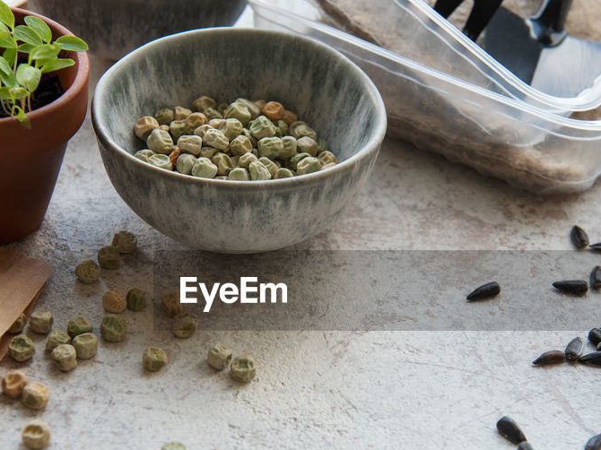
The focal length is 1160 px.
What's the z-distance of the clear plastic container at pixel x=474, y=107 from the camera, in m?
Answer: 0.484m.
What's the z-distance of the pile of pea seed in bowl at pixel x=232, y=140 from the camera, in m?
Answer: 0.450m.
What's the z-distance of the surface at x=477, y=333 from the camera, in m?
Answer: 0.446m.
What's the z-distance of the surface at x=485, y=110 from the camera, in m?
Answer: 0.483m.
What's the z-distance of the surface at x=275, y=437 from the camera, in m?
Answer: 0.401m.
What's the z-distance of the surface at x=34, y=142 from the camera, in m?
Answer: 0.412m.
